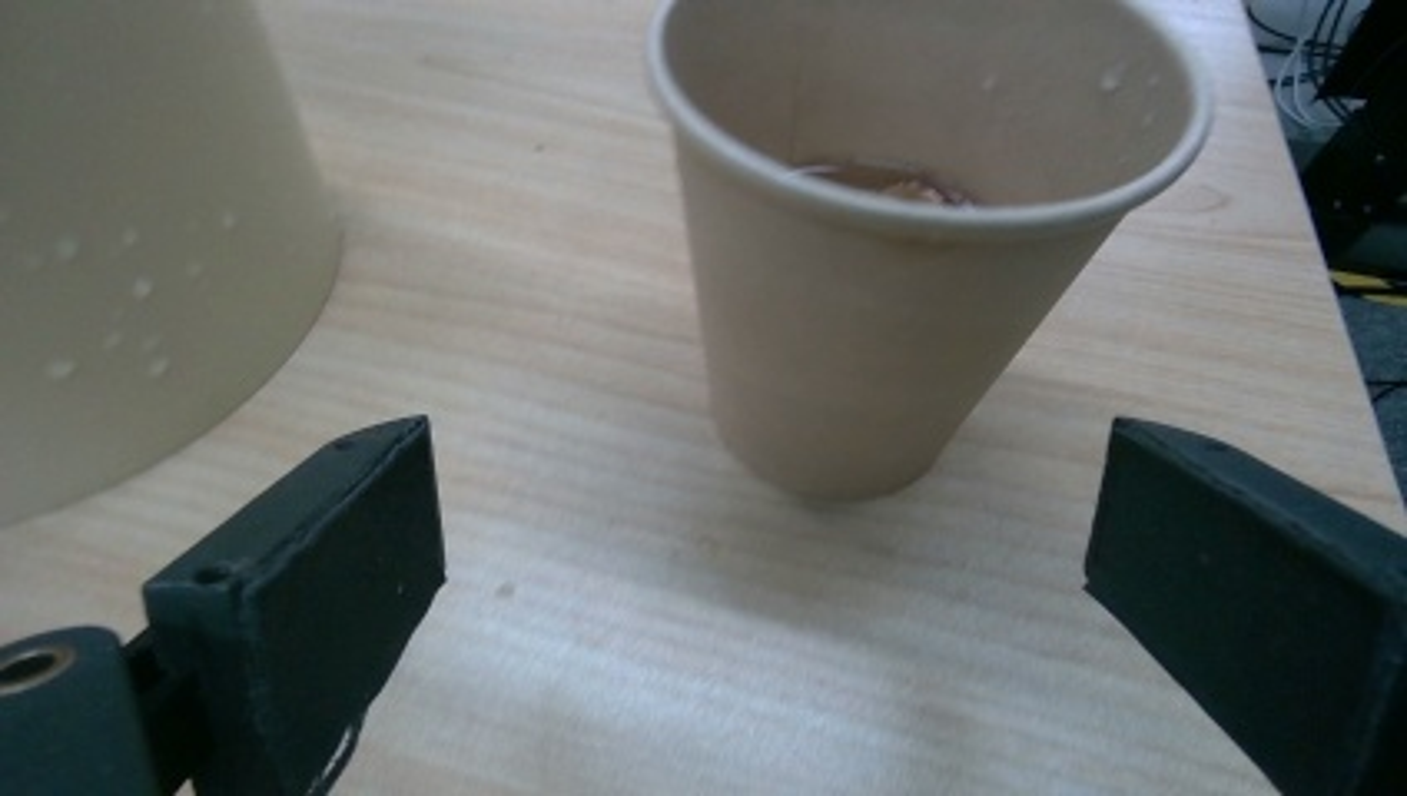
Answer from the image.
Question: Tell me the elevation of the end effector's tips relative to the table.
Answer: The fingertips are 3.9 centimeters off the table.

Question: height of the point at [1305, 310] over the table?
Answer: The point at [1305, 310] is 0.0 centimeters above the table.

